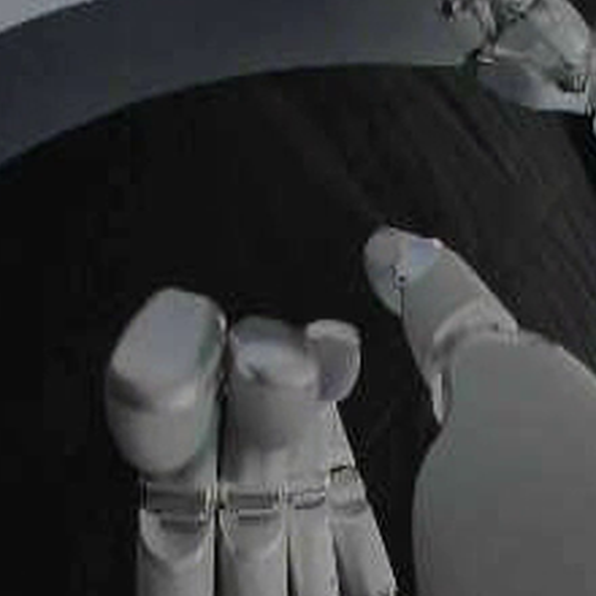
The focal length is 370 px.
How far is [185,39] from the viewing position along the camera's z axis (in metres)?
0.303

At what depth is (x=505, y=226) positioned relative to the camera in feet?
3.779

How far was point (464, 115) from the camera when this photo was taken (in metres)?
1.226

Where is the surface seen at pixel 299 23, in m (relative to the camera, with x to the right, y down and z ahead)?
(-0.012, -0.239, 0.370)

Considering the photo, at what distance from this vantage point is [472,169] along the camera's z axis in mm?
1150

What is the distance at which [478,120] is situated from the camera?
4.156 ft

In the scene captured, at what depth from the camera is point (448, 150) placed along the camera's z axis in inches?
43.71

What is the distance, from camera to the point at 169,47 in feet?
0.980

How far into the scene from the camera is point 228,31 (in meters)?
0.327

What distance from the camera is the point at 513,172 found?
1296 mm
